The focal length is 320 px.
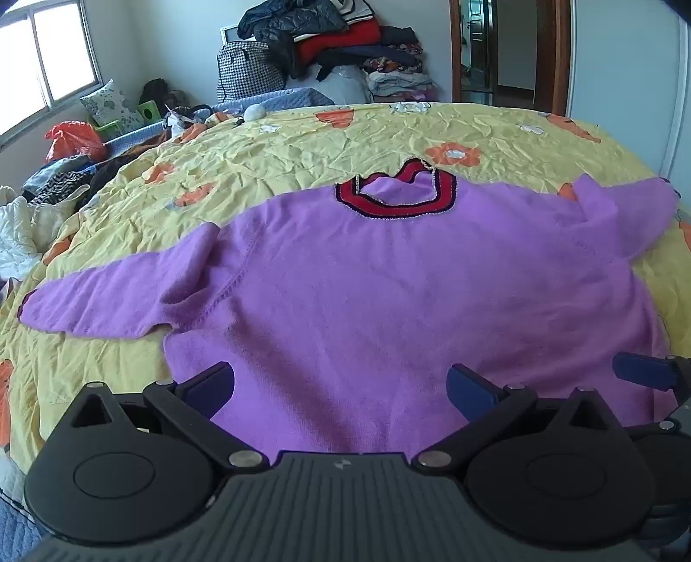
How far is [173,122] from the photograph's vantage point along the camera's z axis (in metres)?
0.773

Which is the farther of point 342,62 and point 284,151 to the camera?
point 342,62

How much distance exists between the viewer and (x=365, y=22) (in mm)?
1429

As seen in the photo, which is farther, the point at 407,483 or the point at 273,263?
the point at 273,263

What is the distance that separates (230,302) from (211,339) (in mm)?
58

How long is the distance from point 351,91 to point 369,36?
395 mm

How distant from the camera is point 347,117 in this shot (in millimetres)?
656

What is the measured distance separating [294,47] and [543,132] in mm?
1662

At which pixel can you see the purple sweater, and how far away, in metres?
(388,281), 0.283 metres

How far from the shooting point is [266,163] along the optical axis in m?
0.508

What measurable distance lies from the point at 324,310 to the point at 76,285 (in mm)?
369

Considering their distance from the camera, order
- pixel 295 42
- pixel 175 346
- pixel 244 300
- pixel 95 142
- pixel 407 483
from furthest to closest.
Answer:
pixel 295 42, pixel 95 142, pixel 244 300, pixel 175 346, pixel 407 483

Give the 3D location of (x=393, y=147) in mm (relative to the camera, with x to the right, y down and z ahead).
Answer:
(88, -244, 507)

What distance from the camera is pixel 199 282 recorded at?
12.13 inches

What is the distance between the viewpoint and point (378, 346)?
23.7 centimetres

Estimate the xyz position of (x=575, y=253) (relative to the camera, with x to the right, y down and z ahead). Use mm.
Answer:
(242, -39, 268)

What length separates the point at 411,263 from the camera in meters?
0.296

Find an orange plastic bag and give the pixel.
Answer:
[73,138]

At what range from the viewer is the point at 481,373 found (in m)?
0.206
